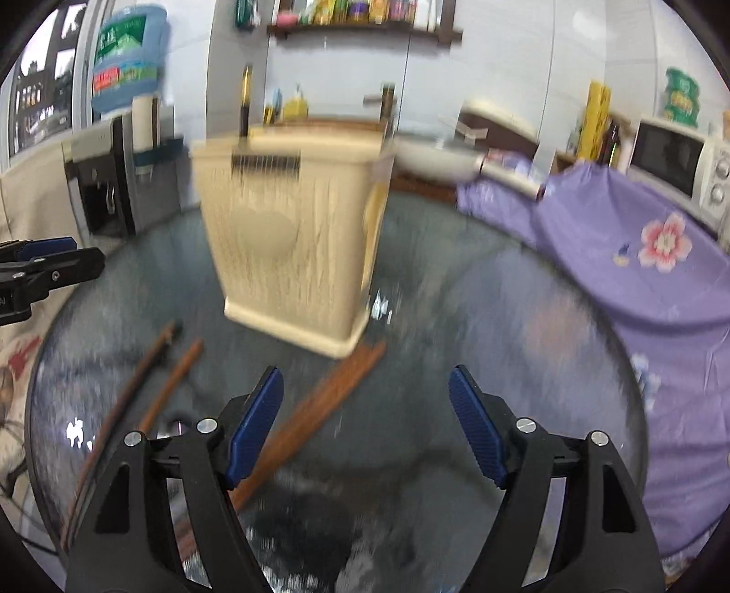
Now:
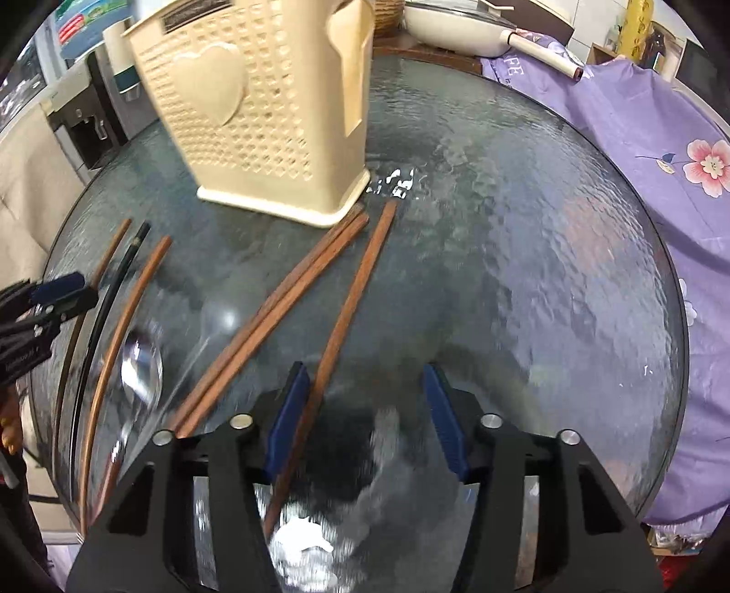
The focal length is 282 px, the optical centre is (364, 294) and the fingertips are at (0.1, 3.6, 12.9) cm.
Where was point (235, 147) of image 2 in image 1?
[272, 283]
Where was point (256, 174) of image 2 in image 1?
[286, 307]
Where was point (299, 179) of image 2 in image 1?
[323, 318]
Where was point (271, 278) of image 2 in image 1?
[292, 397]
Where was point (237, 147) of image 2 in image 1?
[275, 284]
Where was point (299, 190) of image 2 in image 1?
[321, 325]
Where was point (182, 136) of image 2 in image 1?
[224, 259]
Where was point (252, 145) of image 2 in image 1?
[288, 285]
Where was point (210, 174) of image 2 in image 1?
[241, 295]
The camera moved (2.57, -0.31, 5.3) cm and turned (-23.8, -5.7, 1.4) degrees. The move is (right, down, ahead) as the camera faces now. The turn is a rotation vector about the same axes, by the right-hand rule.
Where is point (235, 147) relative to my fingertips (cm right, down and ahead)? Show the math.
Match in image 1: (272, 283)
Lens distortion: too large to triangulate
Depth ≈ 13.6 cm
Right of the camera ≈ -7.6 cm
Down from the camera ≈ -8.7 cm
Offset = (right, down, depth) − fingertips = (-7.6, -8.7, 13.6) − (0.1, 3.6, 12.9) = (-7.7, -12.3, 0.7) cm
Between the fingers? no
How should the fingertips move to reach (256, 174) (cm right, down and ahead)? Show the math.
Match in image 1: (286, 307)
Lens distortion: too large to triangulate
Depth ≈ 15.3 cm
Right of the camera ≈ -6.6 cm
Down from the camera ≈ -7.5 cm
Offset = (right, down, depth) − fingertips = (-6.6, -7.5, 15.3) − (0.1, 3.6, 12.9) = (-6.7, -11.1, 2.4) cm
Between the fingers? no
